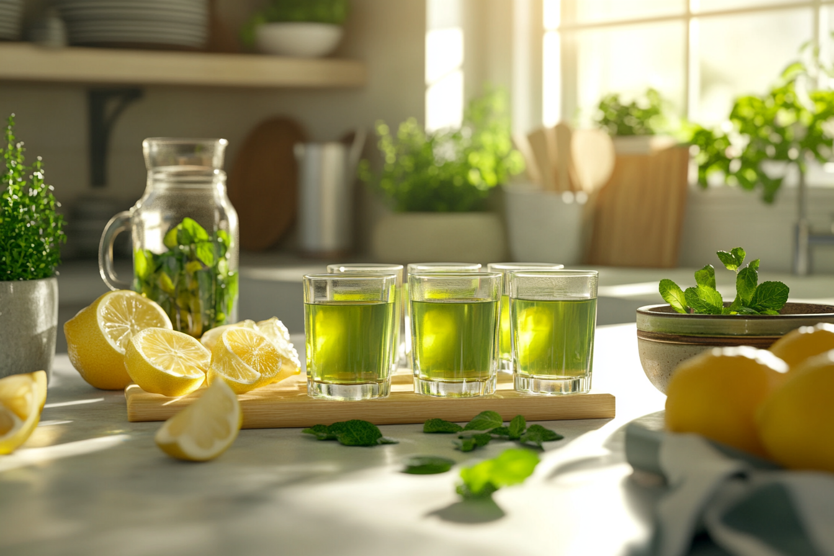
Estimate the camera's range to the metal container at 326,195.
The metal container at 326,195 sits about 253.4 cm away.
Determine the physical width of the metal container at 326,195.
8.9 cm, roughly.
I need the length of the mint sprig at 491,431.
Best guess, 8.3 cm.
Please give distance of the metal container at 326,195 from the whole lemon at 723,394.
Estimated: 180.5 cm.
